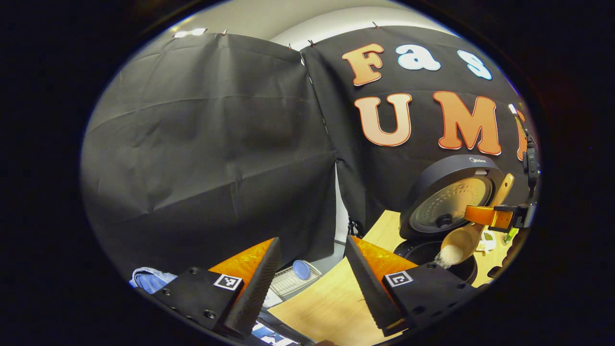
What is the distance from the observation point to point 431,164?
0.558m

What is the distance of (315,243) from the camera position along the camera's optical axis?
46.14 inches

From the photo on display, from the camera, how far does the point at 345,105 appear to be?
86.9cm

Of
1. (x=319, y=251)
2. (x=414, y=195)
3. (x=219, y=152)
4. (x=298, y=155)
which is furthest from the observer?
(x=319, y=251)

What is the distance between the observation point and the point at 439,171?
0.172 meters

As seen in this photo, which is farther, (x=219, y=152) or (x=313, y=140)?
(x=313, y=140)

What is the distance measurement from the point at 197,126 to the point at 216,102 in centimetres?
13.7

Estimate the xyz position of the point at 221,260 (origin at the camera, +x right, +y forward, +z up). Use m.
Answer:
(-0.388, 0.506, -0.429)

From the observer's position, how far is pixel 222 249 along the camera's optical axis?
1.667 feet

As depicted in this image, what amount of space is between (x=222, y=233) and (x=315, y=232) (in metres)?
0.745

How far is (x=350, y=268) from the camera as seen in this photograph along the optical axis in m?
0.422

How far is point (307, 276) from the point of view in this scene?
3.745ft

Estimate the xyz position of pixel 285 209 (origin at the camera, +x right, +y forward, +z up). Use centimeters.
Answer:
(-11.7, 75.6, -19.8)

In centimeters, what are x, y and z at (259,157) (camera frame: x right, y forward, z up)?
(-20.4, 61.3, 8.3)

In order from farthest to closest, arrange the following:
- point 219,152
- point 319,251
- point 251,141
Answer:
point 319,251, point 251,141, point 219,152

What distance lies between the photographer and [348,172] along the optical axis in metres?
1.028

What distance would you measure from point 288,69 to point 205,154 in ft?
2.561

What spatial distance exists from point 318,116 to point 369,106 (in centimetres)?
33.7

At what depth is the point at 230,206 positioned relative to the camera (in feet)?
1.685

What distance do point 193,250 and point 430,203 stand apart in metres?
0.760

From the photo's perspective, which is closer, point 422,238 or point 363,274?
point 363,274

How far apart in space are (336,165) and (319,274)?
1.154 metres

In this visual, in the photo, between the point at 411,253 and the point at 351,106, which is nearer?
the point at 411,253
